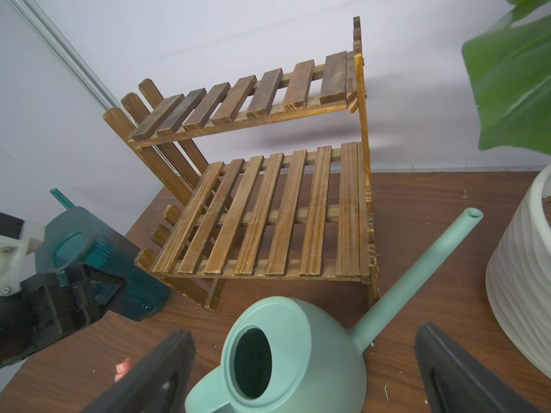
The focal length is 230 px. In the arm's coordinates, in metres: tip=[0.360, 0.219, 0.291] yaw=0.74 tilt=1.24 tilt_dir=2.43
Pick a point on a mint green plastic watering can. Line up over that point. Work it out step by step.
Mint green plastic watering can: pixel (291, 366)
Spot straight below the gripper: (360, 403)
Offset right in the picture ~ -0.037 m
Offset up in the picture ~ 0.012 m
Picture right, in the arm's axes = (cos(yaw), sin(yaw)) = (cos(0.74), sin(0.74)) = (0.738, 0.674)
Picture up, in the arm's axes = (-sin(yaw), cos(yaw)) = (-0.674, 0.738)
Move = offset right * picture right + offset up * picture up = -0.037 * (0.738, 0.674) + 0.012 * (-0.674, 0.738) = (-0.035, -0.016) m
Goal = tip + move = (0.360, 0.219) + (-0.035, -0.016) = (0.325, 0.203) m
Distance to move = sqrt((-0.035)**2 + (-0.016)**2) = 0.038 m
Lined up already (within 0.02 m)? 0.038 >= 0.02, so no
